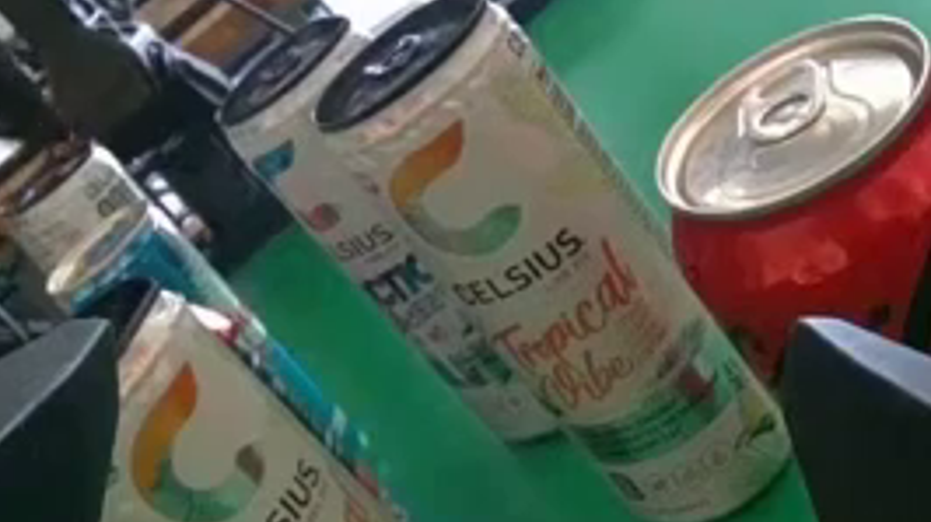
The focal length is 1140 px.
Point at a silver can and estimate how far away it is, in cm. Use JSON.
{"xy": [453, 124], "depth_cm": 27.9}
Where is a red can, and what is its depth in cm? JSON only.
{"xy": [848, 173], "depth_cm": 19.7}
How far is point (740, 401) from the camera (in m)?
0.32
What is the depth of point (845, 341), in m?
0.10
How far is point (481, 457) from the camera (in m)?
0.43
